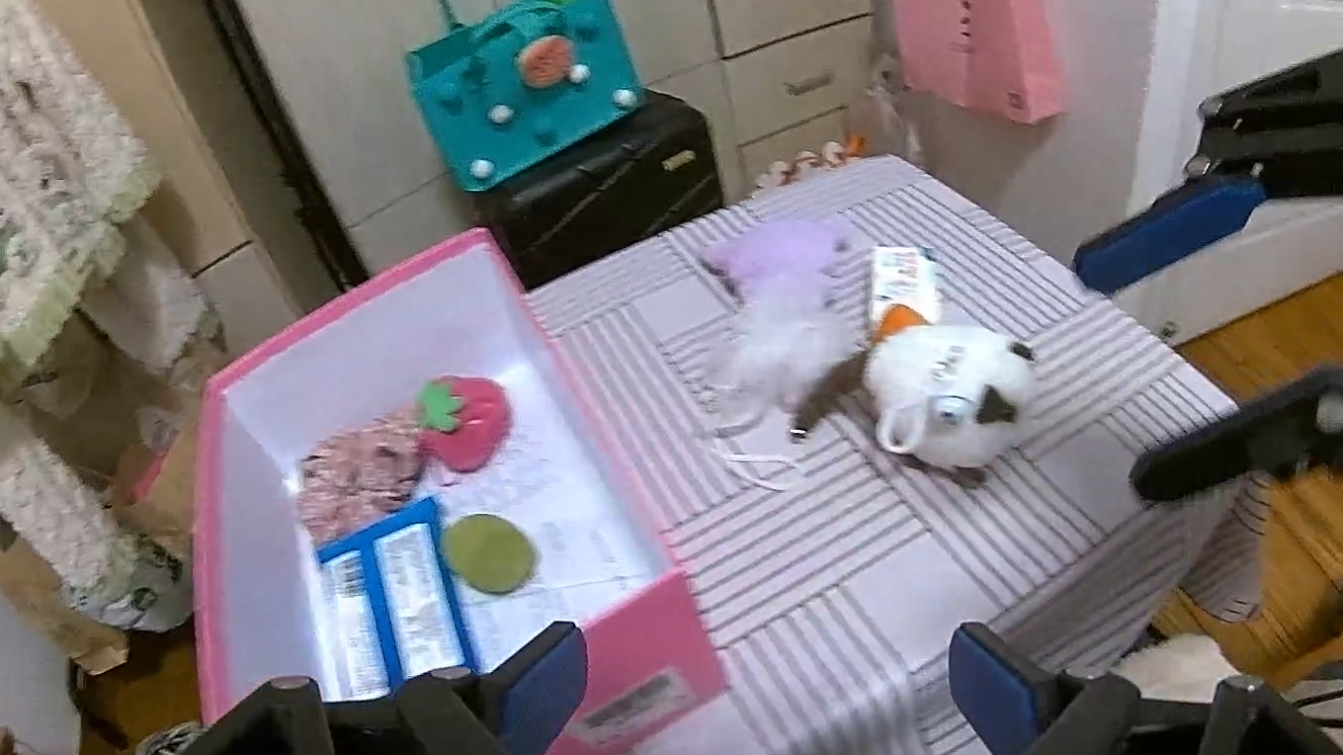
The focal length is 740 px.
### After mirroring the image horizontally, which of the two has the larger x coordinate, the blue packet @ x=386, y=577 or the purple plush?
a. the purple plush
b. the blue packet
b. the blue packet

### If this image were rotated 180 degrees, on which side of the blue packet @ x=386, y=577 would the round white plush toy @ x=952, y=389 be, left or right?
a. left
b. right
a. left

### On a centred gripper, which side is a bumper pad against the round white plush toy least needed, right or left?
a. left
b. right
a. left

